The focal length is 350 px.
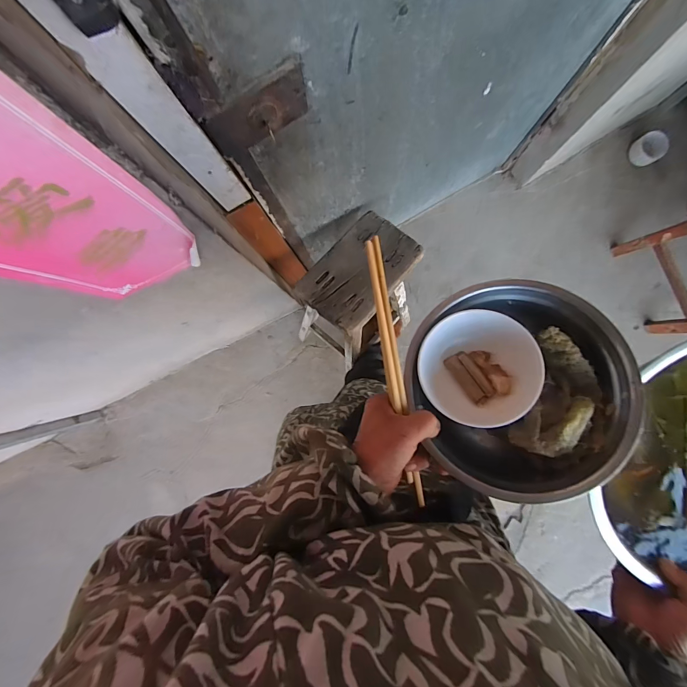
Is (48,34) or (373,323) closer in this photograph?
(48,34)

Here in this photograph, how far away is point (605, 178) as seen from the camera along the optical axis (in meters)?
1.262

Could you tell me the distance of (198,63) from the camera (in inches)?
11.48

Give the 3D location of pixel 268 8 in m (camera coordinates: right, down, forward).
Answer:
(-0.069, -0.307, 0.318)

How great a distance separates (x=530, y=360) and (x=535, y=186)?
3.852 ft

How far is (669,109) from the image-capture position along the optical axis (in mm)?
1189

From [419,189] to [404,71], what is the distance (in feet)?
1.754

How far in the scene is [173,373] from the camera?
4.097 feet

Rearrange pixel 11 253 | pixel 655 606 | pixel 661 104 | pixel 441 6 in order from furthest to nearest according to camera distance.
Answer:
pixel 661 104
pixel 441 6
pixel 655 606
pixel 11 253

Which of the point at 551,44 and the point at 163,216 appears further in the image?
the point at 551,44

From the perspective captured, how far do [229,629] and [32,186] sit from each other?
330mm

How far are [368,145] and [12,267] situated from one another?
544mm

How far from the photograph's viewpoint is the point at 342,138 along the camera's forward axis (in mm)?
562

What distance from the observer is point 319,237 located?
937 mm

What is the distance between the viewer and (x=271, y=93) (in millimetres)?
401

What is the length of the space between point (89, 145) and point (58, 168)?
0.032m

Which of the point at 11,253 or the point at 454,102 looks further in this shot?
the point at 454,102

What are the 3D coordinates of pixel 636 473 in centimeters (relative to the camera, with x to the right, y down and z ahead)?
(32.2, 14.2, 38.3)

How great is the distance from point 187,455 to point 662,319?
5.802ft

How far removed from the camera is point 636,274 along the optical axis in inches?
48.68

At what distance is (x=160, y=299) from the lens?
595 mm

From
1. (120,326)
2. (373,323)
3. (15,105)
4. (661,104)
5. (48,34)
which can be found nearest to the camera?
(15,105)

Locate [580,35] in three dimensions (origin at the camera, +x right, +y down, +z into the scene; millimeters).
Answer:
(442, -576, 653)
